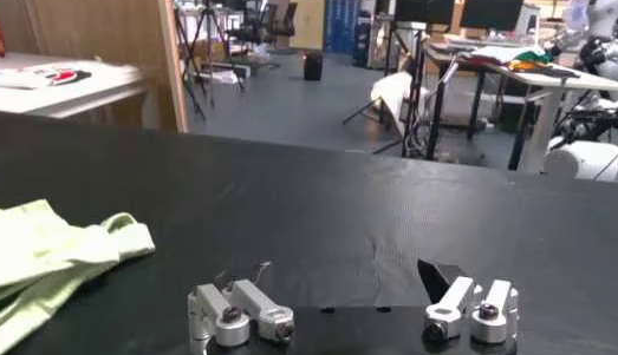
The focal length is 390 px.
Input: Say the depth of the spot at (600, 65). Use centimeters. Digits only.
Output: 209.9
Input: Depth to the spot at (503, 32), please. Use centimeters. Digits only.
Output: 348.3
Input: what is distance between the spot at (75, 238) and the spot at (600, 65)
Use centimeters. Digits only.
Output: 264.6
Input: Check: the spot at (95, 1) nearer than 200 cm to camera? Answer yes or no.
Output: yes
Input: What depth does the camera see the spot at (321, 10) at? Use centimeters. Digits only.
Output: 681.7
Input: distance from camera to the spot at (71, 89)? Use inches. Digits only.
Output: 37.7
